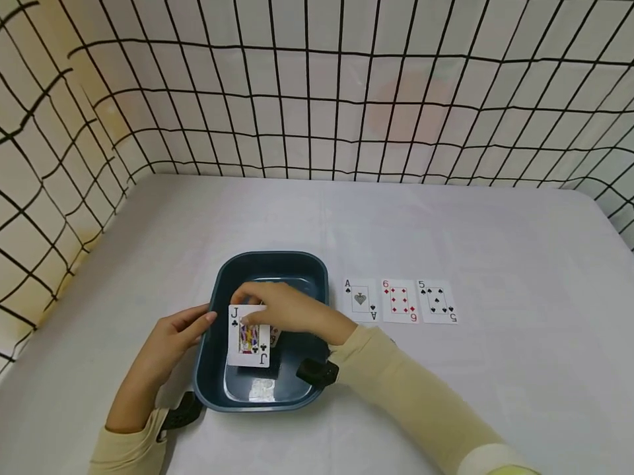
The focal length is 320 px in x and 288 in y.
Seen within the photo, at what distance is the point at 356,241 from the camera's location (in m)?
0.604

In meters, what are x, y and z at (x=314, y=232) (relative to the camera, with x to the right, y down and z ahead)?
(-0.004, -0.011, 0.620)

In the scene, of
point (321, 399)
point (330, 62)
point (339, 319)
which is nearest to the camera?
point (339, 319)

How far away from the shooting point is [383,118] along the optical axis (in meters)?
0.595

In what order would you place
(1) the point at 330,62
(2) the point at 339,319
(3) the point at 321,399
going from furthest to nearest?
(1) the point at 330,62 → (3) the point at 321,399 → (2) the point at 339,319

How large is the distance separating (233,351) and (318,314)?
0.141 meters

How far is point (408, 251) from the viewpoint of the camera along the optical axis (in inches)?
22.97

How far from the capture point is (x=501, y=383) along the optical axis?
42.9cm

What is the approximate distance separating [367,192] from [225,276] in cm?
37.4

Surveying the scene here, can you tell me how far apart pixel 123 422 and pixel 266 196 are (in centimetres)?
47.2

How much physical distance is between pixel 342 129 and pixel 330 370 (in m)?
0.480

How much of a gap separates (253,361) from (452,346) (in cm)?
28.7

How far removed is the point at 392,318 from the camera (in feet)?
1.635

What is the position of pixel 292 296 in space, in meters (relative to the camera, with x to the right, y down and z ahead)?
(-0.029, 0.078, 0.382)

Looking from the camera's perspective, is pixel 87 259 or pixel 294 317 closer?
pixel 294 317

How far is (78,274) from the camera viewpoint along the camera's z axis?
546 mm

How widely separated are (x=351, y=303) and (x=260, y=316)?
0.177 metres

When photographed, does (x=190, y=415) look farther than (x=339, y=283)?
No

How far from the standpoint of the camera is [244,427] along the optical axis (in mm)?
404

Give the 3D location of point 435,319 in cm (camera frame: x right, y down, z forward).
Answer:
(18.7, 14.4, 49.5)

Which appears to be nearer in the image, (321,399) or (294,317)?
(294,317)

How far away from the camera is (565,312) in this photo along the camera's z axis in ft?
1.617

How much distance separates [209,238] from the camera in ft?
1.992
